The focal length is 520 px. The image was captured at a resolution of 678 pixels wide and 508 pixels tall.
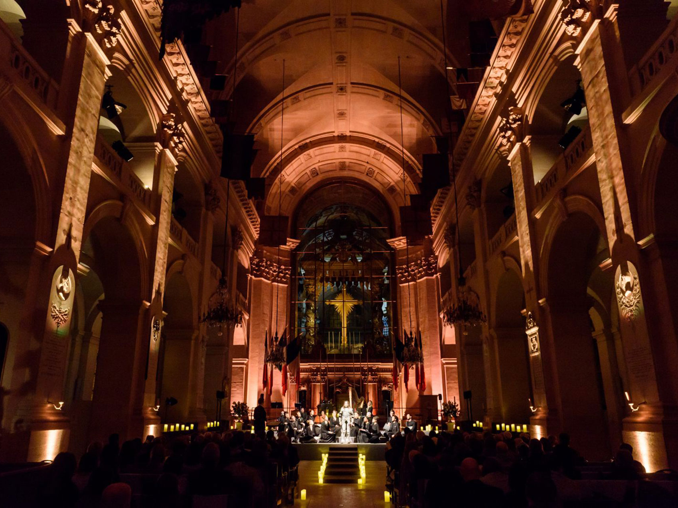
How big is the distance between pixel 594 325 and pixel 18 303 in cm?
1488

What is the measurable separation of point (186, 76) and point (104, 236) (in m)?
4.52

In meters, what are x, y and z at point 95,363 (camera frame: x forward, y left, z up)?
(16.30, 7.69, -3.48)

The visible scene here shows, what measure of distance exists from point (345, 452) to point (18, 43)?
1149 cm

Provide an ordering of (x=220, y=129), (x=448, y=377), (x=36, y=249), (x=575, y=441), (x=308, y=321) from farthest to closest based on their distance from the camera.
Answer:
(x=308, y=321), (x=448, y=377), (x=220, y=129), (x=575, y=441), (x=36, y=249)

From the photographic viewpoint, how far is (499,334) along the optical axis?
14.6m

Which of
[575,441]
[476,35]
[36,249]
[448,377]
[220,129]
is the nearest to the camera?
[36,249]

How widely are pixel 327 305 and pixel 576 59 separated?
19.2 metres

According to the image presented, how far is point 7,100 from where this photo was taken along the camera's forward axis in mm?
6736

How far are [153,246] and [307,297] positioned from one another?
15.4 metres

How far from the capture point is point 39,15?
822cm

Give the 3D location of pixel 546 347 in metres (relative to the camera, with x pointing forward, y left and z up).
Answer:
(11.14, -4.40, -1.99)

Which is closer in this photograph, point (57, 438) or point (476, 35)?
point (57, 438)

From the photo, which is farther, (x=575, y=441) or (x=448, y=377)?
(x=448, y=377)

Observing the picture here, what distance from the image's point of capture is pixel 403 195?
2587cm

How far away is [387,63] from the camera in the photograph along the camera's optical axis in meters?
19.3

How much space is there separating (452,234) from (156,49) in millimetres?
12122

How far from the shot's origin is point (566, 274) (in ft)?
36.9

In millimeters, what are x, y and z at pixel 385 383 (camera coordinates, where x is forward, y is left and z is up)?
(25035, -2206, -6203)

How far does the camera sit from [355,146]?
81.1 feet

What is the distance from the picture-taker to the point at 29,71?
739 cm

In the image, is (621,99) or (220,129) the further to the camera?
(220,129)

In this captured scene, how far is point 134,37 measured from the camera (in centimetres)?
1043
